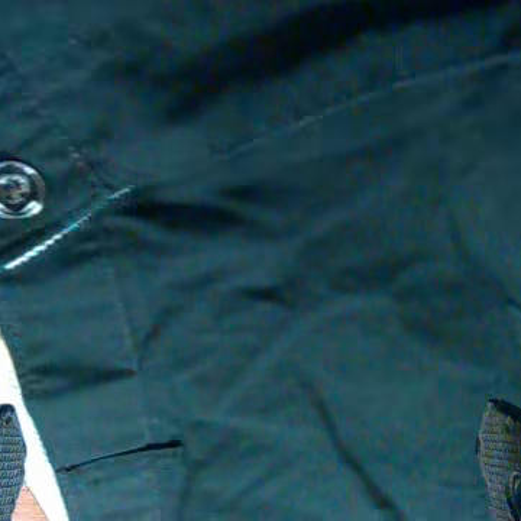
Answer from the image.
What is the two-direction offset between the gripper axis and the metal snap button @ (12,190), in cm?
Move the gripper 7.1 cm to the left and 3.0 cm up.
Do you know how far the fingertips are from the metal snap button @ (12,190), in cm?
My estimate: 9.9 cm.
